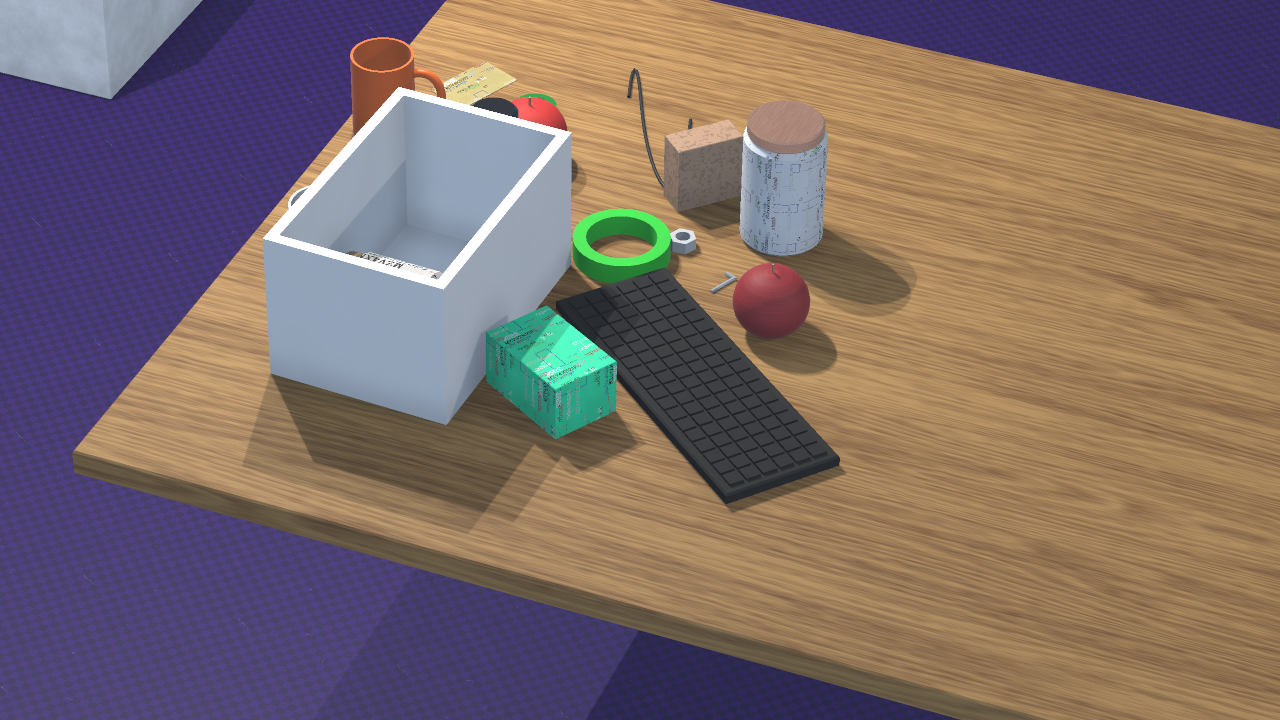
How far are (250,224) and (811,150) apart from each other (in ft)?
5.019

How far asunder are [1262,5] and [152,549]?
205.5 centimetres

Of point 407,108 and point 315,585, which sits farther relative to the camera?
point 315,585

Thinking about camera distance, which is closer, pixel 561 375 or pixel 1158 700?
pixel 1158 700

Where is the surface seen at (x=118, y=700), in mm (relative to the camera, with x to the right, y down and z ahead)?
(-627, 409, 4449)

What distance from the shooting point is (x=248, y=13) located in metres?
5.660

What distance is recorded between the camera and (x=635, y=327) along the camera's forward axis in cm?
382.6

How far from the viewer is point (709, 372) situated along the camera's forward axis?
148.31 inches

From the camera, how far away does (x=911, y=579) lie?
354.5 cm

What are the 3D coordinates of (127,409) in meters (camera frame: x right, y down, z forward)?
(-0.516, 0.050, 3.731)

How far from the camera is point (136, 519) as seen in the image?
4.714m

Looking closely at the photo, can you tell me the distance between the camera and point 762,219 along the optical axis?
154.58 inches

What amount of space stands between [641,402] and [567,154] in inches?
11.22

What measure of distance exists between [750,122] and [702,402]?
1.115 feet

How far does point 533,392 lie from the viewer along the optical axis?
3704mm

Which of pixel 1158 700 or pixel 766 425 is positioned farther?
pixel 766 425

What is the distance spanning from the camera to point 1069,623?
137.76 inches
